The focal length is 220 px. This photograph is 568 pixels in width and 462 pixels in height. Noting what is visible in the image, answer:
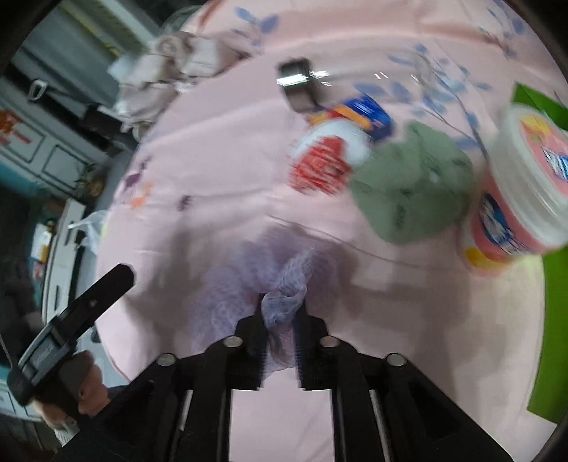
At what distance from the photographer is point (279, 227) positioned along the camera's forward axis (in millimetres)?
189

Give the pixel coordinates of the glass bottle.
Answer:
(340, 76)

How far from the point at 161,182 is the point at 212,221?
0.15 meters

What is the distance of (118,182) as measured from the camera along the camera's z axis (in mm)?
1445

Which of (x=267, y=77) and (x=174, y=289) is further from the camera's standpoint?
(x=267, y=77)

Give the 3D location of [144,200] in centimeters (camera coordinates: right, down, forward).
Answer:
(-22.4, -7.1, 30.2)

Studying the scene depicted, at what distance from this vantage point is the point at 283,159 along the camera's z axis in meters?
0.21

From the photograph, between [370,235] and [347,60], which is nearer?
[370,235]

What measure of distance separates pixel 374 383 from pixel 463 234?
0.406ft

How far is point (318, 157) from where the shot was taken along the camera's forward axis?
14.3 centimetres

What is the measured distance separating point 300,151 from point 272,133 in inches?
4.01

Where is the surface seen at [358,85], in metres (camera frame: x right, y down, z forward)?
(0.096, -0.201, 0.213)

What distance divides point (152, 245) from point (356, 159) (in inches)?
10.27

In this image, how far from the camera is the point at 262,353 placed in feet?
0.25

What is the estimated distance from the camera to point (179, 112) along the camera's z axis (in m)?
0.37

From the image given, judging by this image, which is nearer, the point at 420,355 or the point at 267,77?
the point at 420,355

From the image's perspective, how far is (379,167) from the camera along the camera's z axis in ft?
0.41

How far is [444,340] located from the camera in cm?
10.9
